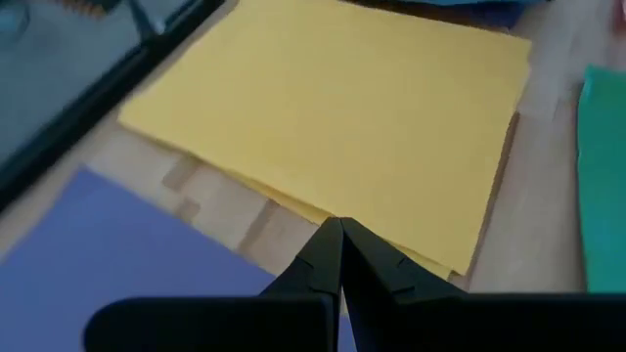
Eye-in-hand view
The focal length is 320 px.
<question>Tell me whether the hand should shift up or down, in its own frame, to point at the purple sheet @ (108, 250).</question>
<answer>Move the gripper down.</answer>
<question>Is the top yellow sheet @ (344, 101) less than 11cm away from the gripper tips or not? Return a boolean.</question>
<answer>false</answer>
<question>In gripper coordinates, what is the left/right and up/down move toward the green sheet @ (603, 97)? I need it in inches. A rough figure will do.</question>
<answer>Move 10in to the right and 1in up.</answer>
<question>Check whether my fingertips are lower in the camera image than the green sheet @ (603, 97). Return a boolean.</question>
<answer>True.</answer>
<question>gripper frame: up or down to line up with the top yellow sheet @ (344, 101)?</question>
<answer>Shift up.</answer>
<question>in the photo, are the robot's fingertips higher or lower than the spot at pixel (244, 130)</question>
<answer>The robot's fingertips are lower in the photo.</answer>
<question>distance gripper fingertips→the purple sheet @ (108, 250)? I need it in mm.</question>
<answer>Approximately 208mm.</answer>
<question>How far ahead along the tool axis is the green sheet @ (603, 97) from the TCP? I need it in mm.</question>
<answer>Looks like 192mm.</answer>
